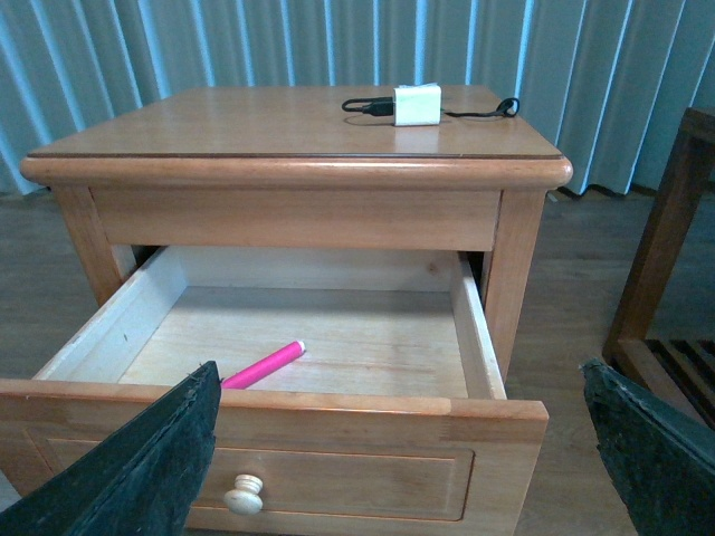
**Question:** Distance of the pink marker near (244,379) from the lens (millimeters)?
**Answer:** roughly 407 mm

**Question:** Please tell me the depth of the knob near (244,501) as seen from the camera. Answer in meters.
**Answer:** roughly 0.280 m

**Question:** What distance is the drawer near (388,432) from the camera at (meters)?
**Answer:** roughly 0.256 m

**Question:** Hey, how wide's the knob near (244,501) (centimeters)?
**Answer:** roughly 2.1 cm

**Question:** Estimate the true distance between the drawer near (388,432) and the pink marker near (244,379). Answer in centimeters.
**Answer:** roughly 19.4 cm

